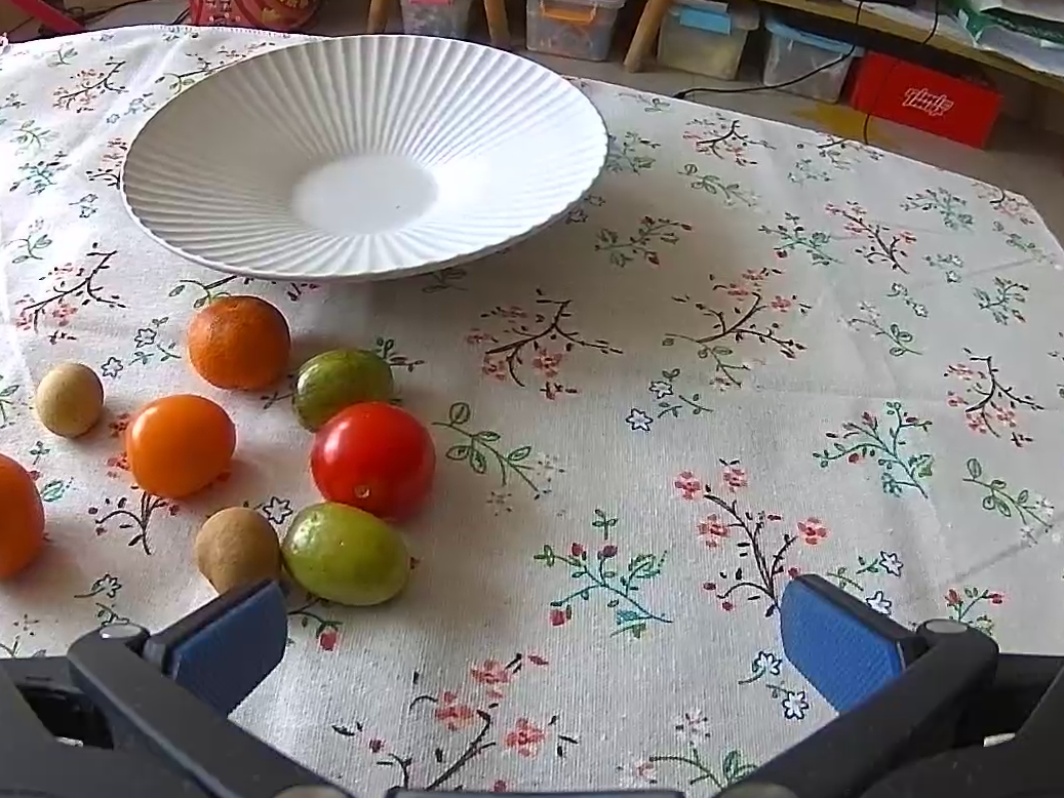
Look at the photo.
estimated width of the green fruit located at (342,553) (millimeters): 36
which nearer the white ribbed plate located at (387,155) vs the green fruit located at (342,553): green fruit
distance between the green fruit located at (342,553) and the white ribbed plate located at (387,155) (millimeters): 229
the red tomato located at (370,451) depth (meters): 0.22
